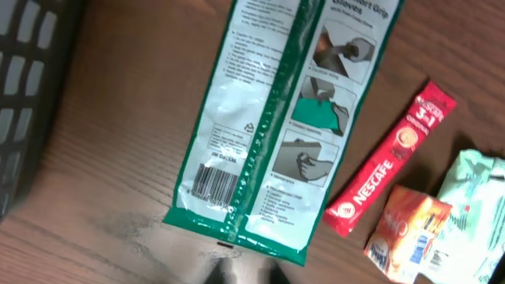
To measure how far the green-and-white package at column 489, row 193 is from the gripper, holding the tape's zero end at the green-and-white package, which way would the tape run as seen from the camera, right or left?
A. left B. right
A.
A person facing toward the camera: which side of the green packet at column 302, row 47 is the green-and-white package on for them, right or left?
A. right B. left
B.
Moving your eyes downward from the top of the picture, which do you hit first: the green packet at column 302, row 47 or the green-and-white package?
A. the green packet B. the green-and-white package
A.
